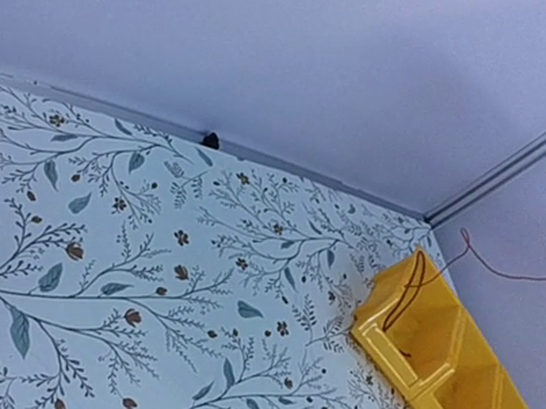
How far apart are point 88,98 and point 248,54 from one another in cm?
18.6

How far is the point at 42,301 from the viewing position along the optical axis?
0.317m

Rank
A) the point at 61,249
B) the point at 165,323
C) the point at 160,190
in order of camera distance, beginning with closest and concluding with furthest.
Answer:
the point at 61,249
the point at 165,323
the point at 160,190

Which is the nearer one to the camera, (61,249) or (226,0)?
(61,249)

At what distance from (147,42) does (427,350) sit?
0.508 metres

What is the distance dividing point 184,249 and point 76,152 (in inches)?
5.65

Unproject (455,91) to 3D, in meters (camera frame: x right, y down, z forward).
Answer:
(0.268, -0.168, 0.632)

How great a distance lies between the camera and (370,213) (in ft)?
2.454

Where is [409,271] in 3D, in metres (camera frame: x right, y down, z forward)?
(0.174, 0.083, 0.564)

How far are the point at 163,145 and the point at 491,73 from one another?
0.475 metres

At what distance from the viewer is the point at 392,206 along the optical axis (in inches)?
34.06

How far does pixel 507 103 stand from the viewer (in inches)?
26.81

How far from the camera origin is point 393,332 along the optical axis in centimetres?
60.5

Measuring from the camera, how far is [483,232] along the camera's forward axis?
872 millimetres

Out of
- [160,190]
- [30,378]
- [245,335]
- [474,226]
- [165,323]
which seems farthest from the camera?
[474,226]

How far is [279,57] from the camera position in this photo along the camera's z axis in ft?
1.702

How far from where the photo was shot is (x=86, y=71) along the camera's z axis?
1.514ft

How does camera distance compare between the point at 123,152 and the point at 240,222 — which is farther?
the point at 240,222

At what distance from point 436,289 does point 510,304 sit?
0.288m

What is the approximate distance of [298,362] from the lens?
1.517 ft

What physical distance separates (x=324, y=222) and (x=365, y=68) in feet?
0.710

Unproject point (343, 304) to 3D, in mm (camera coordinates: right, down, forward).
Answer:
(89, 124, 569)

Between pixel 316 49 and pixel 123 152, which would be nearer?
pixel 123 152
